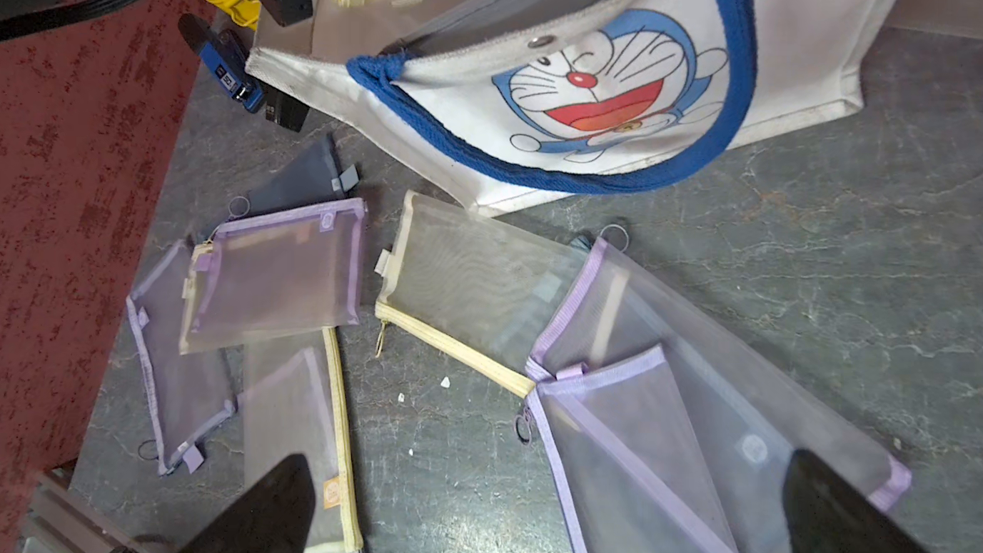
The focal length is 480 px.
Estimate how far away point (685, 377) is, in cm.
34.3
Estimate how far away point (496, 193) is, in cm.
43.7
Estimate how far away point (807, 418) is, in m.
0.313
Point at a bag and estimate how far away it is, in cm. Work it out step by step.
Pixel: (187, 384)
Opposite edges: (161, 259), (201, 462)
Size in pixels = sqrt((201 - 161)**2 + (462 - 259)**2) = 207 px
Actual size ~ 24.1 cm
Distance from the camera = focal length * actual size / size in pixels = 480 * 24.1 / 207 = 55.9 cm
